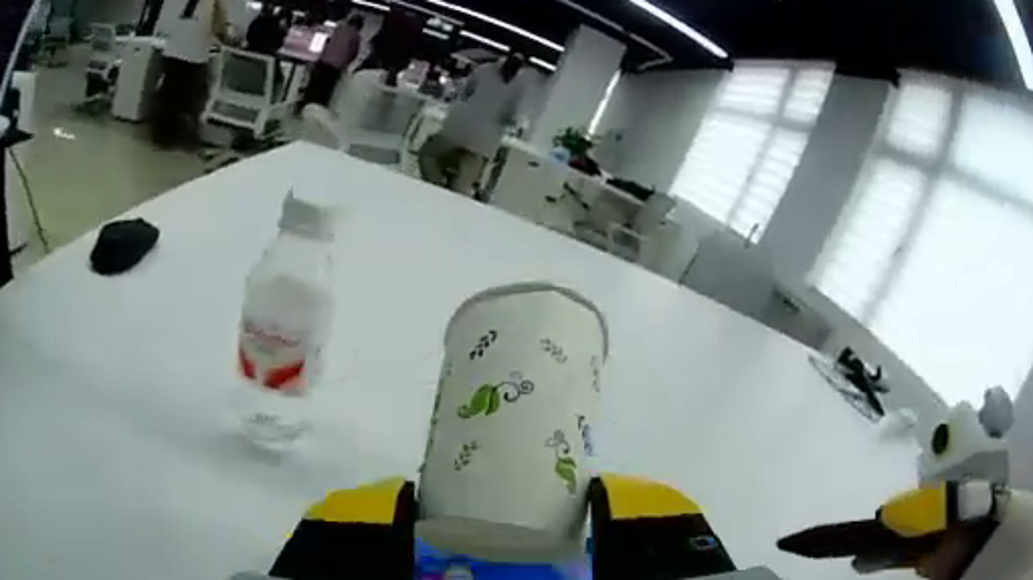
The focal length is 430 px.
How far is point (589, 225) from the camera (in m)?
3.49
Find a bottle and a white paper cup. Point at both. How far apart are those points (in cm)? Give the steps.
Bottle: at (288, 314), depth ≈ 20.7 cm
White paper cup: at (524, 346), depth ≈ 12.3 cm
Offset across the image ≈ 12.0 cm
Depth offset = 20.7 − 12.3 = 8.4 cm
Total distance = √(offset across the image² + depth offset²) = √(12.0² + 8.4²) = 14.6 cm
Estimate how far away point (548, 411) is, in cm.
11.2
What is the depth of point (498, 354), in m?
0.12
